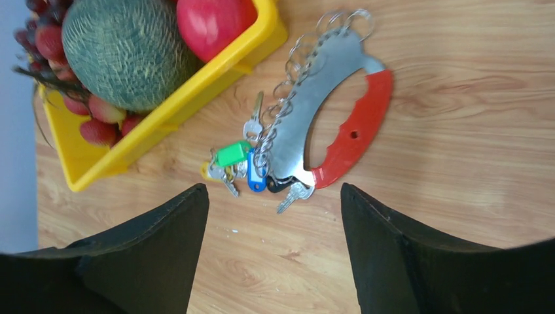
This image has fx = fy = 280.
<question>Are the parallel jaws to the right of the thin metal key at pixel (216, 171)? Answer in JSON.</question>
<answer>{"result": true}</answer>
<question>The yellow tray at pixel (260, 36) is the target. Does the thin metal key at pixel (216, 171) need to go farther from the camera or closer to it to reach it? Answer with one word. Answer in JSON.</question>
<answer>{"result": "closer"}</answer>
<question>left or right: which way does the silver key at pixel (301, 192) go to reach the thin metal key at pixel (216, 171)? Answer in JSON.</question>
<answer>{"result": "left"}</answer>
